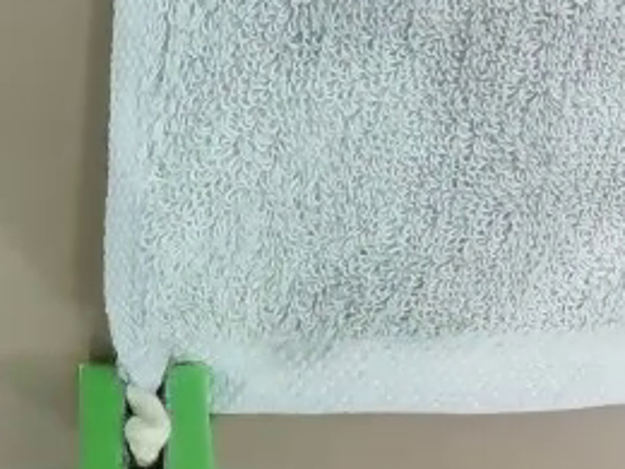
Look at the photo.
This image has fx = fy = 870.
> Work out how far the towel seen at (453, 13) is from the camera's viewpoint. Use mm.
134 millimeters
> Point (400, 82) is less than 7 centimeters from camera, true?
No
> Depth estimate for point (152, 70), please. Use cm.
13.0 centimeters
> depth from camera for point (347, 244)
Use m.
0.148 meters
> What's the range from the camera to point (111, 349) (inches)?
5.9 inches
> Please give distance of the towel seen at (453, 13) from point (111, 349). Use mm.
82 millimeters
